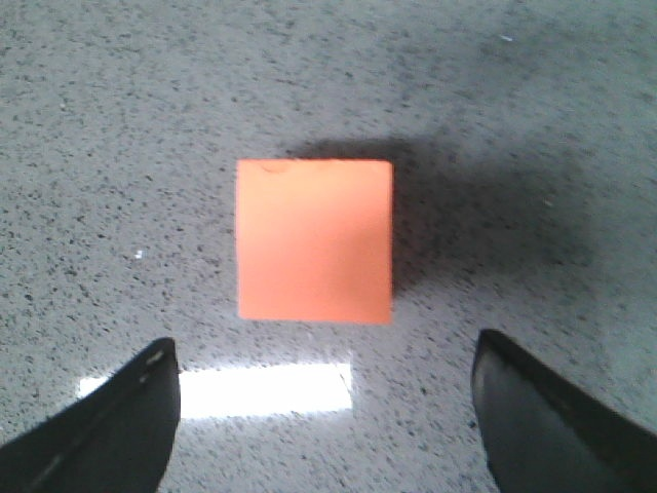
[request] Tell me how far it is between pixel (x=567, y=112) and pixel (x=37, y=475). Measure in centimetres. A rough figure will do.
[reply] ~25 cm.
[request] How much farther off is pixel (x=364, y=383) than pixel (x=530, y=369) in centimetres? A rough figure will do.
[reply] ~15 cm.
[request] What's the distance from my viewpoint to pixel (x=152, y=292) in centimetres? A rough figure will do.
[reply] ~26 cm.
